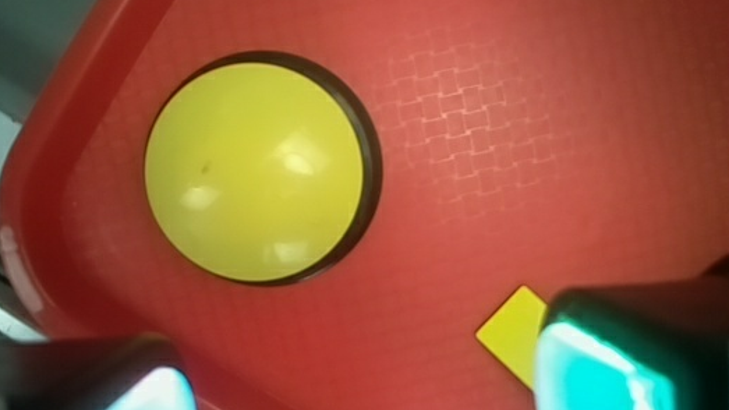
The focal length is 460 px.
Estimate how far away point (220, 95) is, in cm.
14.3
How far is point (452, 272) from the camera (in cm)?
18.9
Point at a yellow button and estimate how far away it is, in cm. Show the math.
Position in the image: (255, 155)
Edges: (145, 172), (365, 172)
Apparent span = 365 - 145 = 220 px
Actual span ~ 7.1 cm
Depth = focal length * actual span / apparent span = 460 * 7.1 / 220 = 14.8 cm
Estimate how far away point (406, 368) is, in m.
0.192
